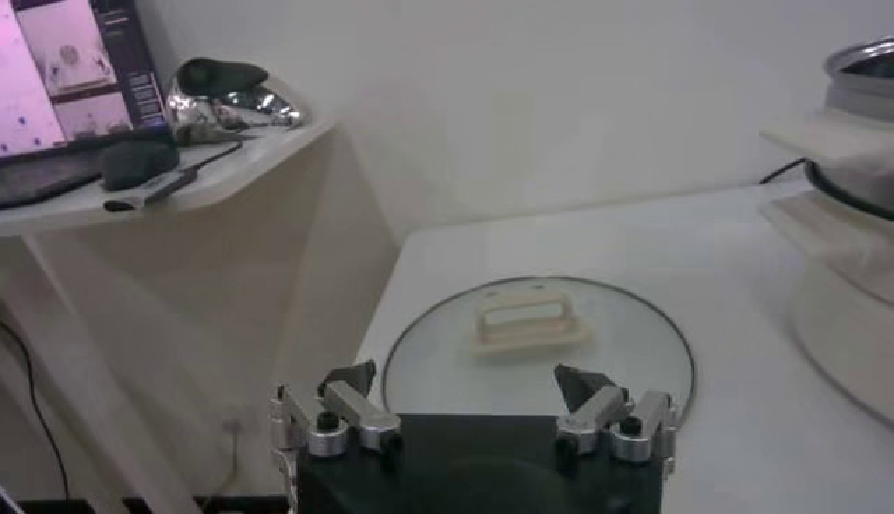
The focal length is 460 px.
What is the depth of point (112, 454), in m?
0.93
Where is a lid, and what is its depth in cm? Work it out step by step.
Position in the image: (477, 355)
Edges: (396, 345), (686, 345)
Apparent span = 686 - 396 = 290 px
Real span ≈ 28.1 cm
Depth = focal length * real span / apparent span = 460 * 28.1 / 290 = 44.6 cm
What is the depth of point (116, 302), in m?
0.92
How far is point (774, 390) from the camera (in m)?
0.35
